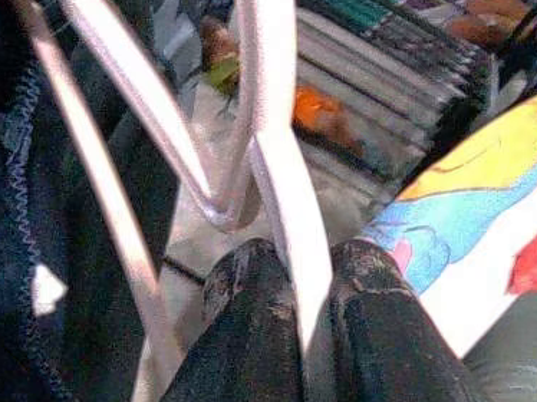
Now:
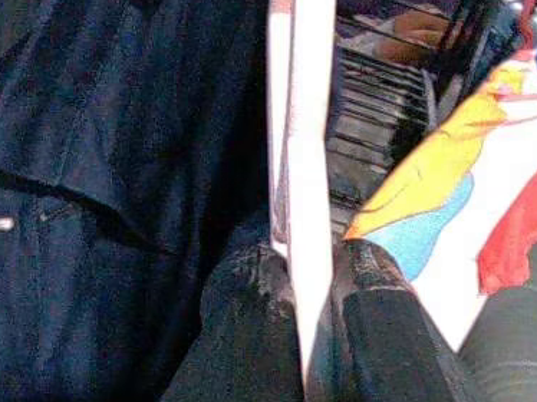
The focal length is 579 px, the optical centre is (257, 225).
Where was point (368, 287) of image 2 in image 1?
on the gripper
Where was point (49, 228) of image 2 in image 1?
moved
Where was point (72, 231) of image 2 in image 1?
moved
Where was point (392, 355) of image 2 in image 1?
on the gripper
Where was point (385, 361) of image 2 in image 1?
on the gripper
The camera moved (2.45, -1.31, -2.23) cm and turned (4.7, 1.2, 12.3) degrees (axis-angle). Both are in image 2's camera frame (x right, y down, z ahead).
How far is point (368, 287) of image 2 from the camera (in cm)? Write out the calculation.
Match in image 1: it moves with the camera, so can't triangulate
Depth by eye ≈ 7.4 cm
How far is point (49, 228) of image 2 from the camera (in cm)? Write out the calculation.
Match in image 1: it moved, so can't triangulate
Depth by eye ≈ 23.9 cm
